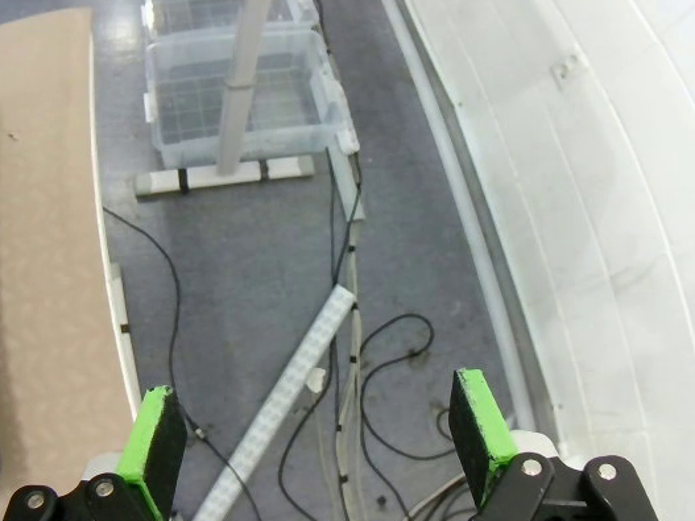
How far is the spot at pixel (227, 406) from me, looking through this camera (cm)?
110.9 cm.
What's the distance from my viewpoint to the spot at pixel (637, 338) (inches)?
38.4 in.
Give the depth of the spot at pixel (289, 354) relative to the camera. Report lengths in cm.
119.2 cm.
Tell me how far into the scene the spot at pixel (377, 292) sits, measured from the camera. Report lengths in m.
1.313 m.
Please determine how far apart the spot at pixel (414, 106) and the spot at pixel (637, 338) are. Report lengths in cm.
102.0 cm.
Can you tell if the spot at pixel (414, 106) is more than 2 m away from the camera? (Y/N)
N.
